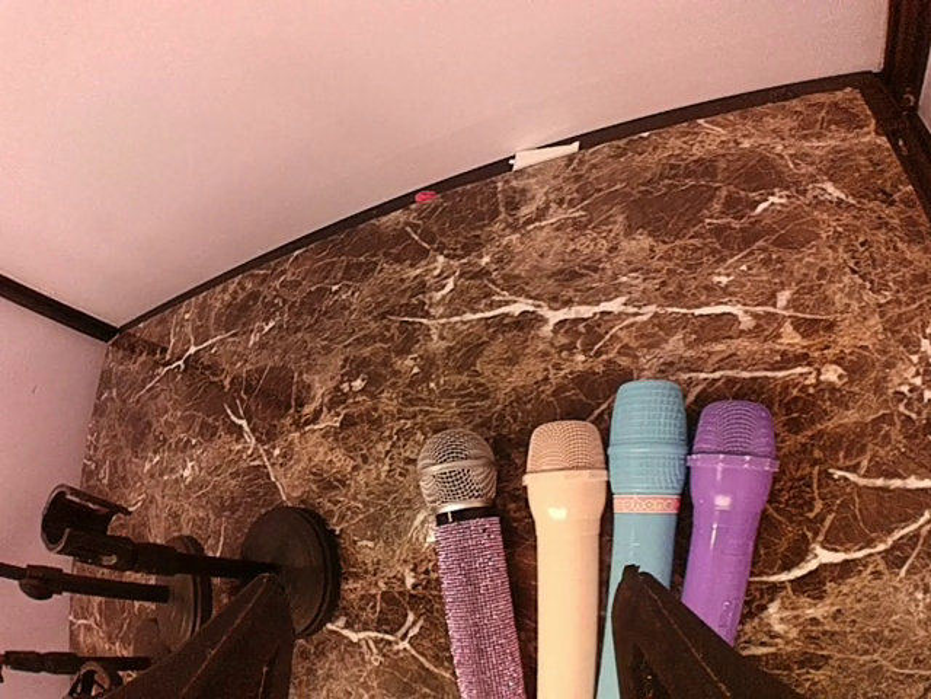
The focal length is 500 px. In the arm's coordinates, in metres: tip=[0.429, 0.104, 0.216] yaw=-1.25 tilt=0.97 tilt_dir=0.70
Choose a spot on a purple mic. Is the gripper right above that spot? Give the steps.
Purple mic: at (732, 462)
Going straight down, the gripper lands at: (617, 572)
Gap right in the picture ≈ 0.065 m
Gap up in the picture ≈ 0.046 m
Picture right, in the arm's axes = (cos(yaw), sin(yaw)) = (cos(-1.25), sin(-1.25)) = (0.315, -0.949)
Picture up, in the arm's axes = (-sin(yaw), cos(yaw)) = (0.949, 0.315)
Move = gap right × picture right + gap up × picture up = 0.065 × (0.315, -0.949) + 0.046 × (0.949, 0.315) = (0.064, -0.047) m
New position = tip + move = (0.429, 0.104) + (0.064, -0.047) = (0.493, 0.057) m
Distance to move = √(0.064² + (-0.047)²) = 0.079 m
Lined up (within 0.02 m)? 0.079 ≥ 0.02, so no
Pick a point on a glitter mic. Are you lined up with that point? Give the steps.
Glitter mic: at (457, 472)
Going straight down, the gripper lands at: (617, 572)
Gap right in the picture ≈ -0.087 m
Gap up in the picture ≈ 0.063 m
Picture right, in the arm's axes = (cos(yaw), sin(yaw)) = (cos(-1.25), sin(-1.25)) = (0.315, -0.949)
Picture up, in the arm's axes = (-sin(yaw), cos(yaw)) = (0.949, 0.315)
Move = gap right × picture right + gap up × picture up = -0.087 × (0.315, -0.949) + 0.063 × (0.949, 0.315) = (0.032, 0.102) m
New position = tip + move = (0.429, 0.104) + (0.032, 0.102) = (0.461, 0.206) m
Distance to move = √(0.032² + 0.102²) = 0.107 m
Lined up (within 0.02 m)? 0.107 ≥ 0.02, so no
